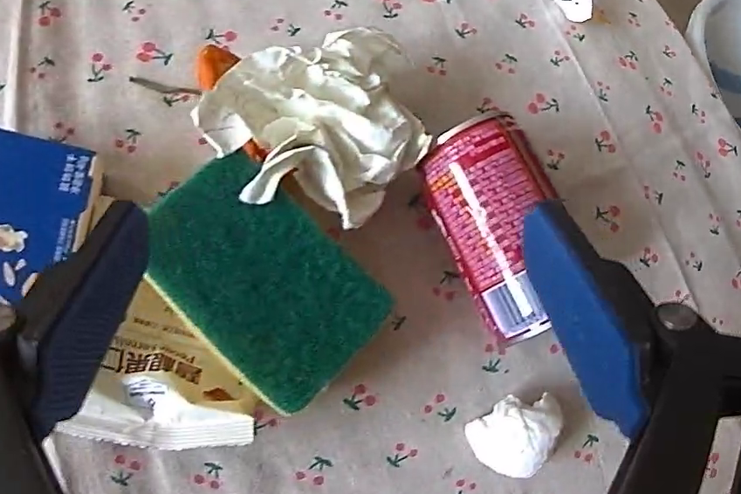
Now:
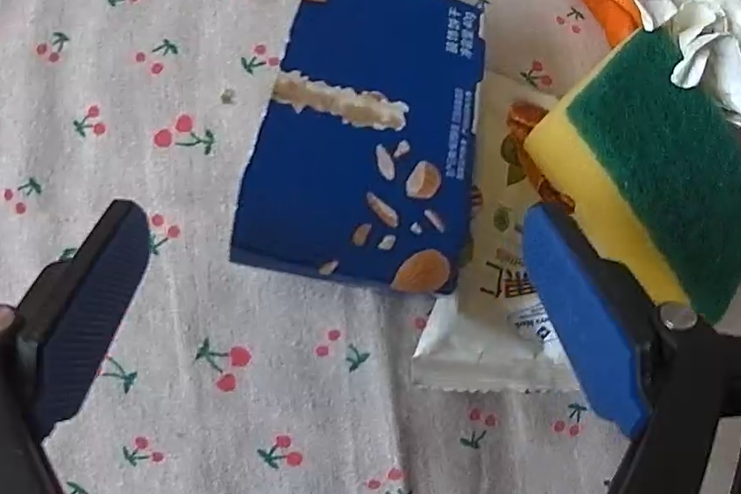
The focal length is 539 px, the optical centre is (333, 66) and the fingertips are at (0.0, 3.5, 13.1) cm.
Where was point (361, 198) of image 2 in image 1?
out of view
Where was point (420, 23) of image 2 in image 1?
[42, 170]
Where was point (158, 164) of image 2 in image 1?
out of view
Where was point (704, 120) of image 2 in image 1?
[285, 231]
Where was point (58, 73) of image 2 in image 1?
out of view
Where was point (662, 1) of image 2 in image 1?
[236, 128]
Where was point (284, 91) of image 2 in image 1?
out of view
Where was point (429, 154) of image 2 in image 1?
[40, 268]
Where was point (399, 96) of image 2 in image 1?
[21, 227]
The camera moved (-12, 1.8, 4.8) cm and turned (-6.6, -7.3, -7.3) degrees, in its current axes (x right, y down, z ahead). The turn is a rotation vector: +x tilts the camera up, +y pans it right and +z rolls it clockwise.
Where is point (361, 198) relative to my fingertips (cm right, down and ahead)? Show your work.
Match in image 1: out of view, so can't triangulate
Estimated depth: about 13.1 cm
Right of the camera = (x - centre x) * depth / focal length = (361 - 333) * 13.1 / 539 = 0.7 cm
Down from the camera = (y - centre y) * depth / focal length = (198 - 66) * 13.1 / 539 = 3.2 cm
From the fingertips = (right, down, depth) - fingertips = (0.7, 3.2, 13.1) - (0.0, 3.5, 13.1) = (0.7, -0.3, 0.0) cm
Between the fingers? yes
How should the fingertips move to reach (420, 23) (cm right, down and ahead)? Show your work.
Match in image 1: (42, 170)
Lens distortion: too large to triangulate
Estimated depth: about 15.8 cm
Right of the camera = (x - centre x) * depth / focal length = (420 - 333) * 15.8 / 539 = 2.6 cm
Down from the camera = (y - centre y) * depth / focal length = (23 - 66) * 15.8 / 539 = -1.3 cm
From the fingertips = (right, down, depth) - fingertips = (2.6, -1.3, 15.8) - (0.0, 3.5, 13.1) = (2.6, -4.8, 2.7) cm
Between the fingers? no
